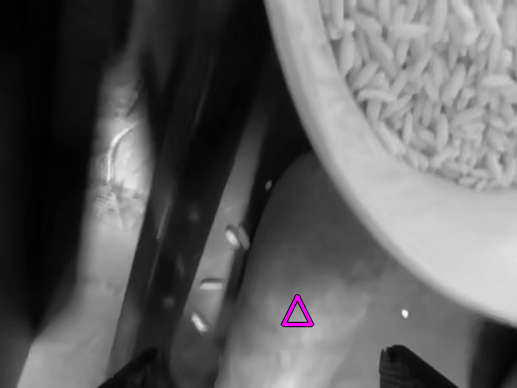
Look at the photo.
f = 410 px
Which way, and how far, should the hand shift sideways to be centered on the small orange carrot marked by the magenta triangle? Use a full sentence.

Compared with the fingertips, the small orange carrot marked by the magenta triangle sits off to the side by 0.5 cm to the right.

